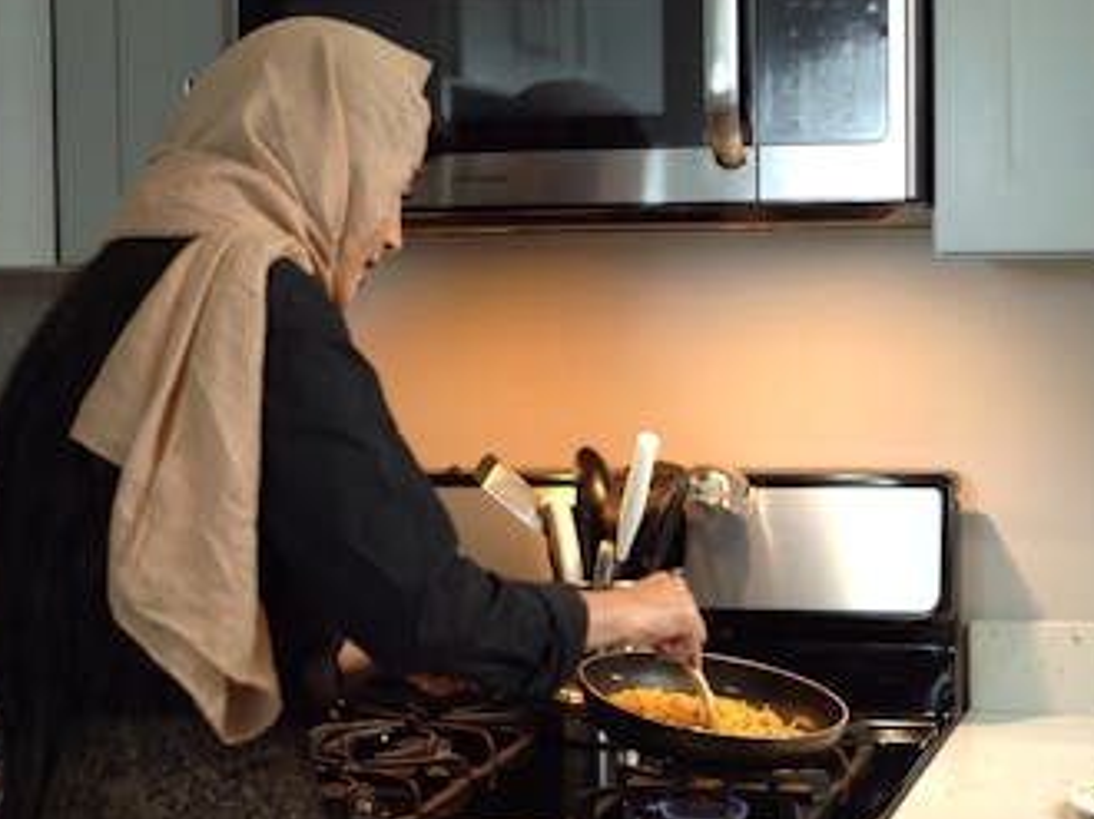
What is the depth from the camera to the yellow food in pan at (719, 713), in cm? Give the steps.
Edge pixels: (607, 695), (816, 729)
True size across the line of sight ≈ 22.2 cm
Size in the image = √((816 − 607)² + (729 − 695)²) = 212 px
Focal length ≈ 2120 px
Distance = focal length × true size / size in the image = 2120 × 22.2 / 212 = 222.0 cm
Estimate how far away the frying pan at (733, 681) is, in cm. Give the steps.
Edge pixels: (581, 694), (851, 720)
True size across the line of sight ≈ 29.0 cm
Size in the image = √((851 − 581)² + (720 − 694)²) = 271 px
Distance = focal length × true size / size in the image = 2120 × 29.0 / 271 = 226.9 cm
